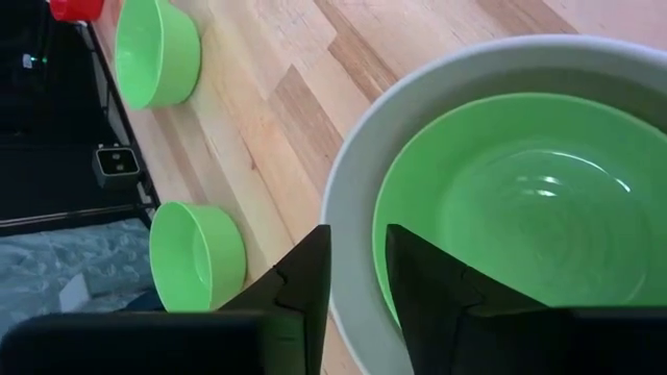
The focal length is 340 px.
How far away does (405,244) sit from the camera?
0.089m

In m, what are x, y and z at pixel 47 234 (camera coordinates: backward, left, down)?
(-1.936, 1.634, 0.283)

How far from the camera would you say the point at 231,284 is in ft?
0.996

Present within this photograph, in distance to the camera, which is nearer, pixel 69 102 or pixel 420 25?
pixel 420 25

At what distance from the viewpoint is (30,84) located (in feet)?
2.340

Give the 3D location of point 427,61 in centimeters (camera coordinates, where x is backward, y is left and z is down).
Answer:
(-19.6, -5.5, -7.1)

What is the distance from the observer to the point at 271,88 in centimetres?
28.4

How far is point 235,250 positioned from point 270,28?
0.194 meters

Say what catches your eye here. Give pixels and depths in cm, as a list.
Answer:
- green bowl [510, 208]: 16.5 cm

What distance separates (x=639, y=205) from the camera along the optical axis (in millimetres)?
133

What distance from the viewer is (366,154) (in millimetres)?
153

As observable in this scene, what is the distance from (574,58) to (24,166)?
2.901 m

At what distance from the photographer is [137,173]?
0.439m

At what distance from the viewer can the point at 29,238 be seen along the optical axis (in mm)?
1881

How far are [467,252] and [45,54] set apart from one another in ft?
2.980

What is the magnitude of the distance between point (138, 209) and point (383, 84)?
2579mm

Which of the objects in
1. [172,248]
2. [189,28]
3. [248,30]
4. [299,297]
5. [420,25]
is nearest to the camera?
[299,297]

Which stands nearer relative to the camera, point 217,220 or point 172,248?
point 217,220
